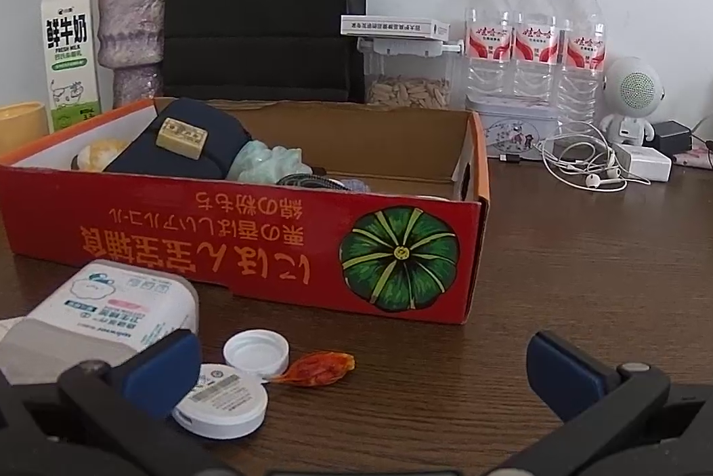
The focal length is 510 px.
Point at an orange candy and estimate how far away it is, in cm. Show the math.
Position in the image: (321, 365)
Edge pixels: (286, 369), (354, 369)
Span in the image = 354 - 286 = 68 px
Physical span ≈ 3.0 cm
Distance = focal length × physical span / span in the image = 510 × 3.0 / 68 = 22.5 cm
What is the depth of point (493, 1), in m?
0.593
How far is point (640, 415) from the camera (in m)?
0.070
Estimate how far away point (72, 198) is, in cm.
27.3
